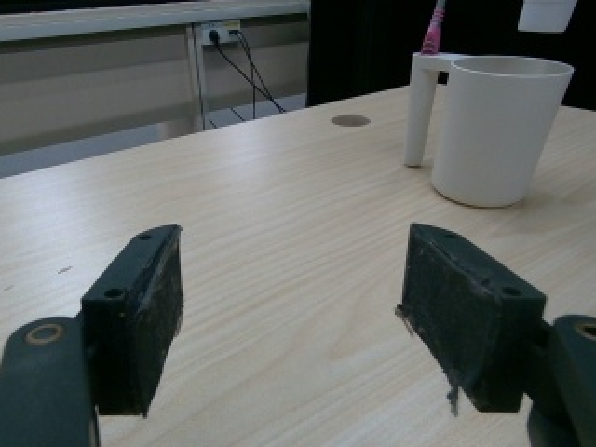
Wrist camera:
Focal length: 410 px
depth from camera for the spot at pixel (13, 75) Somewhere near 1179 mm.
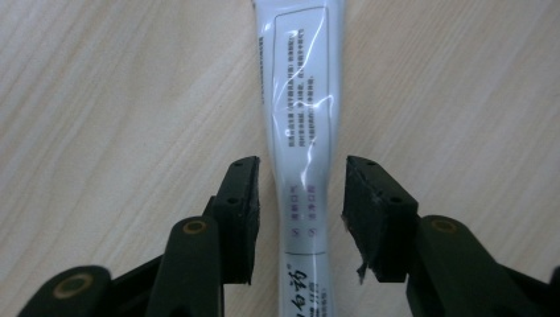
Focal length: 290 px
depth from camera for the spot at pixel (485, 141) Somewhere near 149 mm.
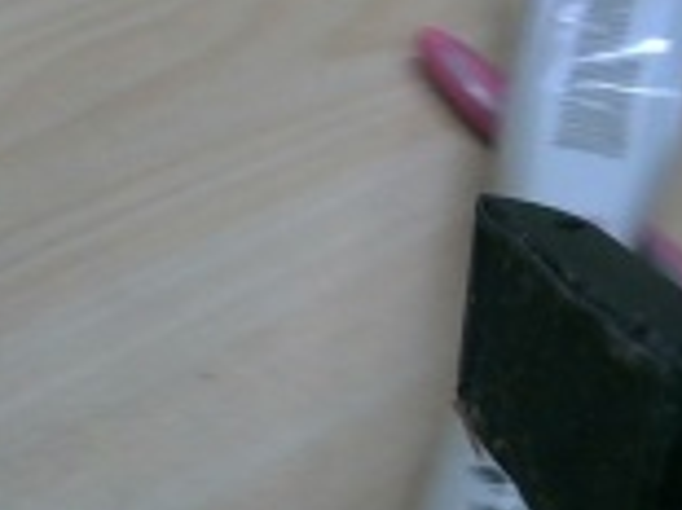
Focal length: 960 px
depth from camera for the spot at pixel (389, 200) Somewhere near 211 mm.
